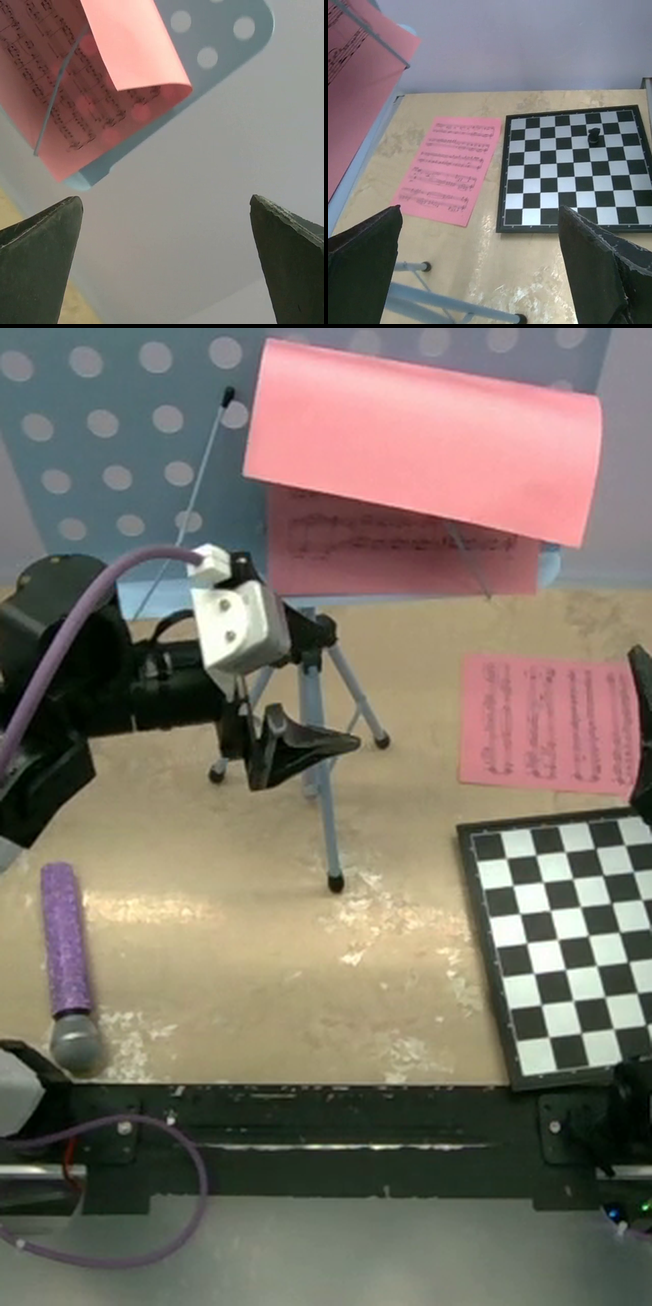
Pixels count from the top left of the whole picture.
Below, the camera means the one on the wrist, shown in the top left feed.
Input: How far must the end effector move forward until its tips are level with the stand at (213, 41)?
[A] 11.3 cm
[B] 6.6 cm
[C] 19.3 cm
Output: [C] 19.3 cm
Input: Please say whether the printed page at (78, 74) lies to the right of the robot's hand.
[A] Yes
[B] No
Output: [B] No
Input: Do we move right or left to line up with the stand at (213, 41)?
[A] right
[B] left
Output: [A] right
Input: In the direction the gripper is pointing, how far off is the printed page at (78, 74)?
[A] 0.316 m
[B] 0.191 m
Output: [B] 0.191 m
